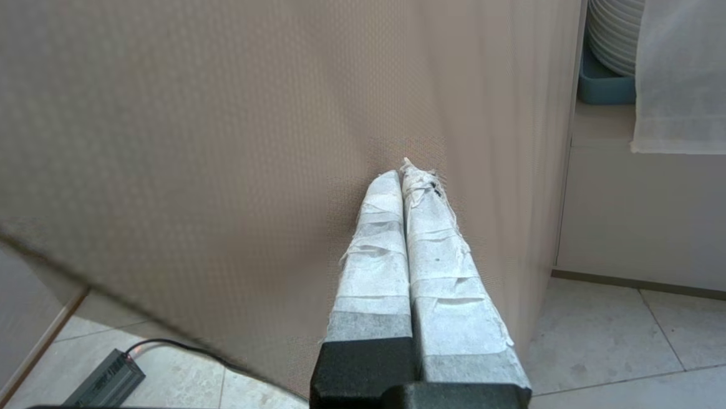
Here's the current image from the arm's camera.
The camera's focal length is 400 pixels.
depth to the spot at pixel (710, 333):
27.7 in.
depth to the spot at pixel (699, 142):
18.6 in.
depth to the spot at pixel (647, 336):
28.7 in.
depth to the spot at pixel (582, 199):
24.6 in.
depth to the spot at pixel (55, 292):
46.7 in.
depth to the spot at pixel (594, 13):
20.7 in.
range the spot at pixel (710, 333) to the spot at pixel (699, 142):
17.5 in.
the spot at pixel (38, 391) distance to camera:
42.8 in.
